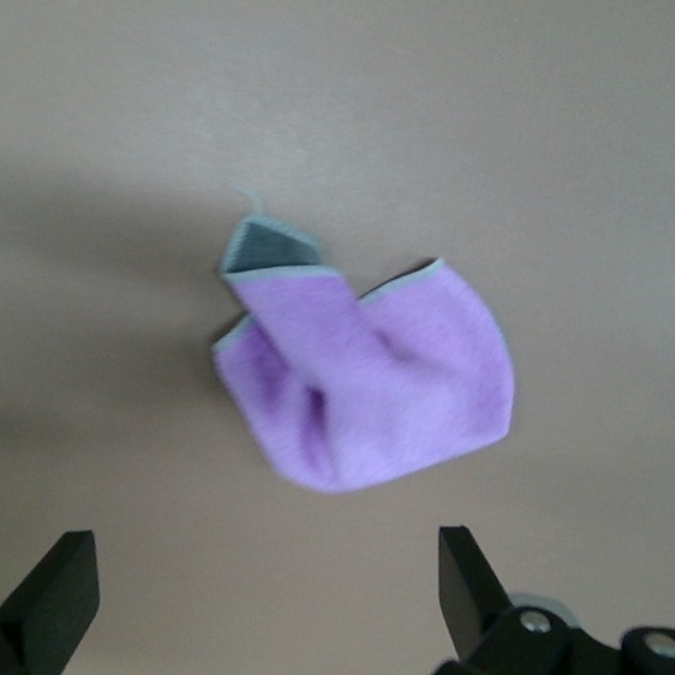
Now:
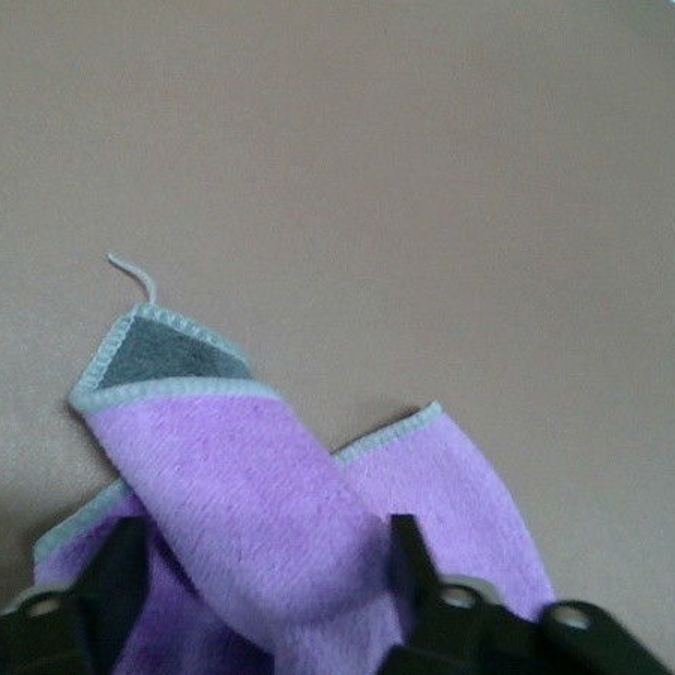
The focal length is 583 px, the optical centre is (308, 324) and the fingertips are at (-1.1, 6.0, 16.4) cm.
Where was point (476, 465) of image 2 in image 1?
[465, 297]
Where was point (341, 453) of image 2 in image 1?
[377, 290]
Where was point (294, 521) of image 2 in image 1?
[337, 344]
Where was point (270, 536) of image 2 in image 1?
[324, 350]
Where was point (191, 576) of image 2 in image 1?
[287, 362]
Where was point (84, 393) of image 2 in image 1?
[227, 272]
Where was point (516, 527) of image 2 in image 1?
[491, 332]
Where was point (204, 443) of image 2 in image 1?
[293, 303]
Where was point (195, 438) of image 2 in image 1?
[288, 300]
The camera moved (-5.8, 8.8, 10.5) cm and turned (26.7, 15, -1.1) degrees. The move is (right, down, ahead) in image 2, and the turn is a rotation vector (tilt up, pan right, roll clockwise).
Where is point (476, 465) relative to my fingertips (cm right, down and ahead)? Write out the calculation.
In image 1: (465, 297)
Lens distortion: small
With the camera's turn undone = (465, 297) rotated by (-26.7, -15, 1.1) degrees = (311, 583)
Shift in x = 311 - 476 = -165 px
Pixels from centre = 311 - 308 = 3 px
Depth = (focal length * move right - pixels from centre * move ahead) / shift = (583 * (-5.8) - 3 * 10.5) / (-165) = (-3381.4 - 31.5) / (-165) = -3412.9 / (-165) = 20.7 cm
Right of the camera = (x - centre x) * depth / focal length = (476 - 308) * 20.7 / 583 = 6.0 cm
Down from the camera = (y - centre y) * depth / focal length = (465 - 324) * 20.7 / 583 = 5.0 cm
From the fingertips = (right, down, depth) - fingertips = (6.0, 5.0, 20.7) - (-1.1, 6.0, 16.4) = (7.1, -1.0, 4.3) cm
Between the fingers? no
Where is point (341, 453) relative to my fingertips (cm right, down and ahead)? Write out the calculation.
In image 1: (377, 290)
Lens distortion: small
With the camera's turn undone = (377, 290) rotated by (-26.7, -15, 1.1) degrees = (218, 578)
Shift in y = 578 - 453 = 125 px
Pixels from centre = 578 - 324 = 254 px
Depth = (focal length * move down - pixels from centre * move ahead) / shift = (583 * 8.8 - 254 * 10.5) / 125 = (5130.4 - 2667) / 125 = 2463.4 / 125 = 19.7 cm
Right of the camera = (x - centre x) * depth / focal length = (341 - 308) * 19.7 / 583 = 1.1 cm
Down from the camera = (y - centre y) * depth / focal length = (453 - 324) * 19.7 / 583 = 4.4 cm
From the fingertips = (right, down, depth) - fingertips = (1.1, 4.4, 19.7) - (-1.1, 6.0, 16.4) = (2.2, -1.6, 3.3) cm
Between the fingers? no
